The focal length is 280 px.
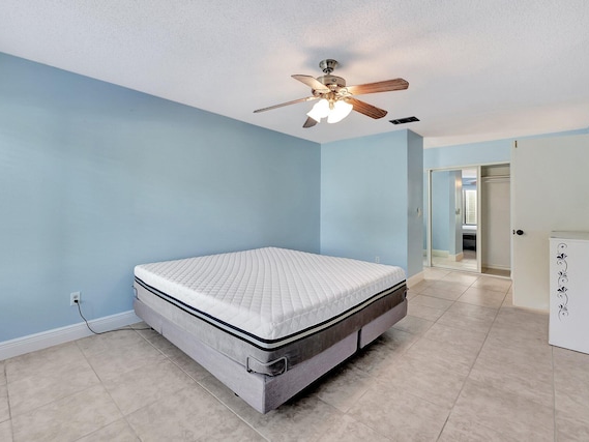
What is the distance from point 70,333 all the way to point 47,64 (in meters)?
2.42

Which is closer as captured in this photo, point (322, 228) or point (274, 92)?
point (274, 92)

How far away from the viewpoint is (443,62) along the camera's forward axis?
7.81 feet

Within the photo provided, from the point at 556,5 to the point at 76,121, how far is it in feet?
12.1

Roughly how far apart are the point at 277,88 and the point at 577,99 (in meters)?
3.34

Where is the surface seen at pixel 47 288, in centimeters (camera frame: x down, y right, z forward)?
(60, -220, 245)

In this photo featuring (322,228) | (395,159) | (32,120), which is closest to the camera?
(32,120)

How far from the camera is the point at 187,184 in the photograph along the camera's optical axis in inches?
134

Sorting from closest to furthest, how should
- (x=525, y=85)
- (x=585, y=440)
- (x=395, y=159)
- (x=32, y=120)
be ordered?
1. (x=585, y=440)
2. (x=32, y=120)
3. (x=525, y=85)
4. (x=395, y=159)

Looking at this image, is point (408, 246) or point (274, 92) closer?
point (274, 92)

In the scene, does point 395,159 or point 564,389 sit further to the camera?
point 395,159

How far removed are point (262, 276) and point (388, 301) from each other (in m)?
1.17

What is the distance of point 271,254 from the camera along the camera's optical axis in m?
3.74

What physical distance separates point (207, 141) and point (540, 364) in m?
3.95

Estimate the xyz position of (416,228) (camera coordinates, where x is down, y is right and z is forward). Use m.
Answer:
(0.12, 1.97, 4.68)

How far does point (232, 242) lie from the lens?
155 inches

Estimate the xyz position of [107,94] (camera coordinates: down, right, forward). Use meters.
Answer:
(-1.25, -1.86, 2.76)

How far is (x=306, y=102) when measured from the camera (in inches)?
128

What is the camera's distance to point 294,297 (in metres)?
2.01

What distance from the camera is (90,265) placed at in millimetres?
2689

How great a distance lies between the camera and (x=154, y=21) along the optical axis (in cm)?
183

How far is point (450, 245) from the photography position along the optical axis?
6.58 meters

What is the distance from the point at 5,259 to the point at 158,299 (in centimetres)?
127
